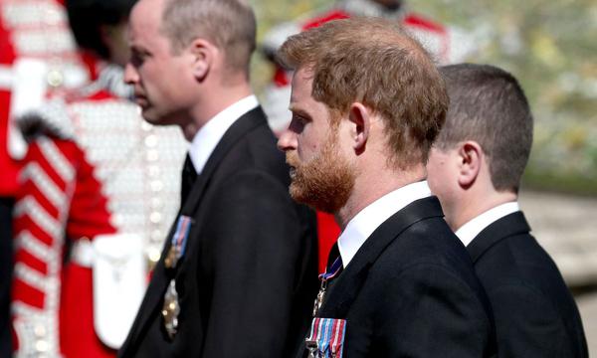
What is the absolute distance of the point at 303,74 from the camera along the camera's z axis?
5324mm

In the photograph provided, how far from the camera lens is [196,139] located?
23.4ft

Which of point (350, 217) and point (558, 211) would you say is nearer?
point (350, 217)

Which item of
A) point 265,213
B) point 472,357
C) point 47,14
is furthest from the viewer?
point 47,14

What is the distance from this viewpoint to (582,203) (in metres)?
19.1

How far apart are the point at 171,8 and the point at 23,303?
1879mm

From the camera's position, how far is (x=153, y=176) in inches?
342

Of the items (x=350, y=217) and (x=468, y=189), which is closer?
(x=350, y=217)

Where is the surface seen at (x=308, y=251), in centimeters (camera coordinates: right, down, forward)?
(3, 18, 669)

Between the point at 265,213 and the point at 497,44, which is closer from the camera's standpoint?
the point at 265,213

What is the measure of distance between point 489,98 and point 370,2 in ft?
16.5

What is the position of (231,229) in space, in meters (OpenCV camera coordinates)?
(-0.16, 0.12, 6.46)

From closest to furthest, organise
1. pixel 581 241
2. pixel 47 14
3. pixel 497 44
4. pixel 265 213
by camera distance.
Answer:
1. pixel 265 213
2. pixel 47 14
3. pixel 581 241
4. pixel 497 44

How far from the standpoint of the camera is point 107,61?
29.9 feet

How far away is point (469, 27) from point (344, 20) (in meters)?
15.8

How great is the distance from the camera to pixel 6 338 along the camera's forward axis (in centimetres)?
1057

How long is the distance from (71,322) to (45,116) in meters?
0.71

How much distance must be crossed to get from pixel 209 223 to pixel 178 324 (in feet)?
0.90

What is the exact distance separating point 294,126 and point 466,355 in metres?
0.81

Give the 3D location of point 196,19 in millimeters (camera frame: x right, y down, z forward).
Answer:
(-270, -423, 7305)

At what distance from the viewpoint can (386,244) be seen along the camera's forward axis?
5.00 meters

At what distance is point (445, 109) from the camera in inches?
203

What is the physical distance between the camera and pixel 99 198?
863cm
